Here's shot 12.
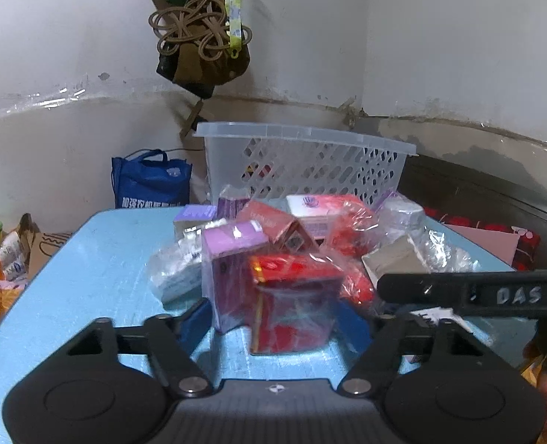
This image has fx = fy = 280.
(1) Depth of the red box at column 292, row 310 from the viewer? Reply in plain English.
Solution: Roughly 147mm from the viewpoint.
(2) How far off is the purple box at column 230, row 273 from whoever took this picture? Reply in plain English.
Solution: That's 153mm.
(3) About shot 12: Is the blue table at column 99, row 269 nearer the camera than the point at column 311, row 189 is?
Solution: yes
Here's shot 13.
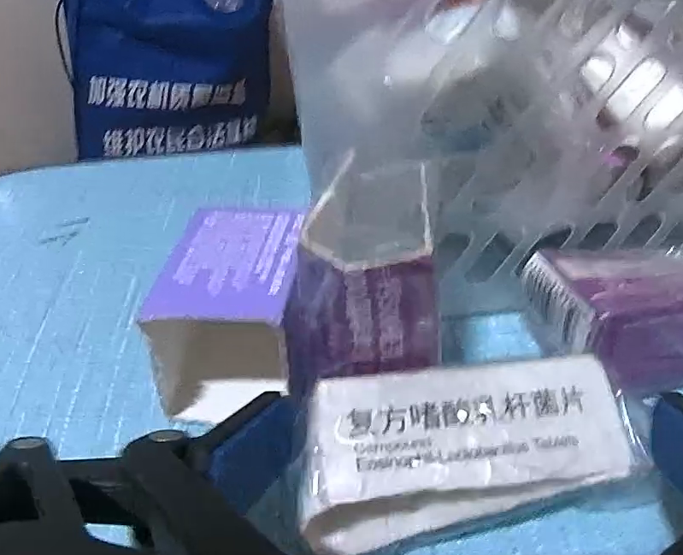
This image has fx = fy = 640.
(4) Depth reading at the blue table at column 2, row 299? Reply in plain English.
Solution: About 227mm from the camera.
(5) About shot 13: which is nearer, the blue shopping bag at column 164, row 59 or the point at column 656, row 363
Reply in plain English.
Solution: It looks like the point at column 656, row 363 is nearer.
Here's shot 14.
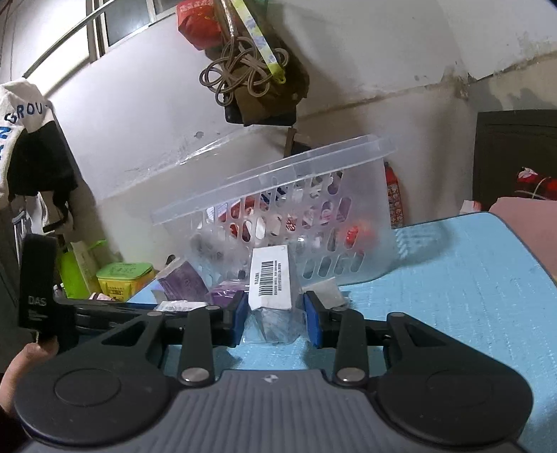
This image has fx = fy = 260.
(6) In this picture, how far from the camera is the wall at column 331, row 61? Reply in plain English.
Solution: 872mm.
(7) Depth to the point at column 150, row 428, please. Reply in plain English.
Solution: Roughly 35mm from the viewpoint.
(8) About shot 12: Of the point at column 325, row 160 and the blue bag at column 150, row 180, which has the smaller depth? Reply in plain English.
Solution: The point at column 325, row 160, by the look of it.
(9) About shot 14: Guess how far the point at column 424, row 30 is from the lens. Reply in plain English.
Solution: Estimated at 780mm.
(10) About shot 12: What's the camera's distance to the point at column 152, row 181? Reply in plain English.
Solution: Roughly 783mm from the viewpoint.
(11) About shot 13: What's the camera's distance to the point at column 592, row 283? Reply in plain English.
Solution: I'd say 166mm.
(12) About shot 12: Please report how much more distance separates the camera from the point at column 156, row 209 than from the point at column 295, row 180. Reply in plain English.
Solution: Around 100mm, I think.
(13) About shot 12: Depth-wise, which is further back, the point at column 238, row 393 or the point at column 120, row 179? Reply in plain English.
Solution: I think the point at column 120, row 179.
